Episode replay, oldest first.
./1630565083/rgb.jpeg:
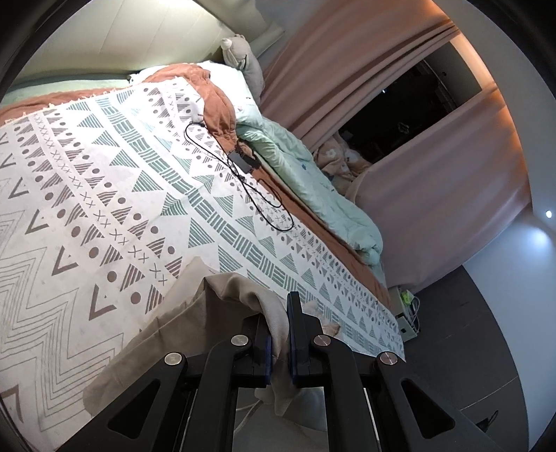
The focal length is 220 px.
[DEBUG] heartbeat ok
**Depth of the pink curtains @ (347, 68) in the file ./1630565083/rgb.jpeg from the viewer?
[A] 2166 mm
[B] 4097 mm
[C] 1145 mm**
[C]

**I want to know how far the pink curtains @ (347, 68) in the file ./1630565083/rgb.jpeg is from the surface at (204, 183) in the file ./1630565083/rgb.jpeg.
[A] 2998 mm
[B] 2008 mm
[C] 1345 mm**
[C]

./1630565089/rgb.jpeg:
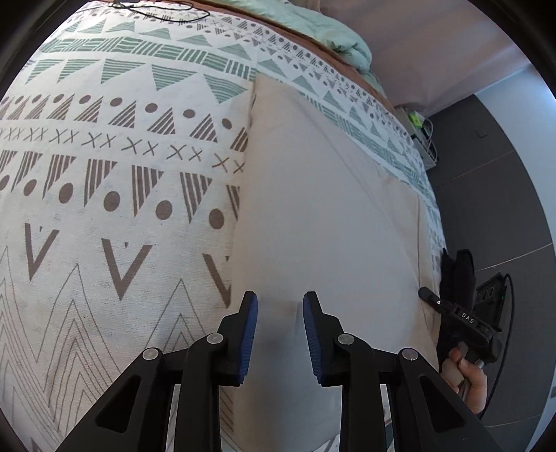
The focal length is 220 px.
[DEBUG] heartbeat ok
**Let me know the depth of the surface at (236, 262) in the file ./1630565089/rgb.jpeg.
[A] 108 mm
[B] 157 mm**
[B]

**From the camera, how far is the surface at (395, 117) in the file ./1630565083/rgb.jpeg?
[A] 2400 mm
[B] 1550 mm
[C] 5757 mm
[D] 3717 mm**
[B]

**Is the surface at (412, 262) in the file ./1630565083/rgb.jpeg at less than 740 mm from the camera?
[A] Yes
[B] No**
[B]

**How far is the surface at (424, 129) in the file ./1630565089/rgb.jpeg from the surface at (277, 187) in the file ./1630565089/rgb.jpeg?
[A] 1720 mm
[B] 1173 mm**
[A]

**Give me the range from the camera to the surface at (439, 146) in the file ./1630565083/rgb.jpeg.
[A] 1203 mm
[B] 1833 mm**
[A]

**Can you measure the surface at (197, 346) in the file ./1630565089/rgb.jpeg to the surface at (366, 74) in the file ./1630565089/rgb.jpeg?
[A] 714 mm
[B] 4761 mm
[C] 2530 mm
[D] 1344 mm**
[D]

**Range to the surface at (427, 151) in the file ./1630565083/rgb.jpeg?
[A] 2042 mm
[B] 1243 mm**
[B]

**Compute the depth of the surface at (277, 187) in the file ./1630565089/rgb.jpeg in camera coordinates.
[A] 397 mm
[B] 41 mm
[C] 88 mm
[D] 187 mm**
[D]

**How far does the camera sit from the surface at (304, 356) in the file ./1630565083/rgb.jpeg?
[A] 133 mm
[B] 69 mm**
[B]

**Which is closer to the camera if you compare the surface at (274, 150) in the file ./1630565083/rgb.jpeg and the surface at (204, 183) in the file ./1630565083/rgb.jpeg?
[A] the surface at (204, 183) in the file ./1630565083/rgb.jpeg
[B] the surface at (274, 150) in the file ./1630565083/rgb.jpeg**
[A]

